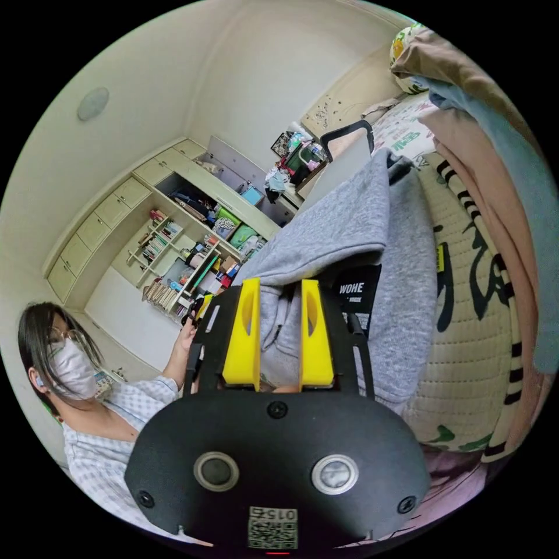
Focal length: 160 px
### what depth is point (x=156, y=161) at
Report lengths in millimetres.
It's about 1959mm away.

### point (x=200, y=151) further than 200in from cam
No

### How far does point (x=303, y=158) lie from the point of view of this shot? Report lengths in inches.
It's roughly 71in from the lens.

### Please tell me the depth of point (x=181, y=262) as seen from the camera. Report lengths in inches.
The camera is 97in from point (x=181, y=262).

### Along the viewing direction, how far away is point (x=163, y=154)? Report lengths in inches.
Close to 79in.

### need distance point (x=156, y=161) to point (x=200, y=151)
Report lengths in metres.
Looks like 0.89m.

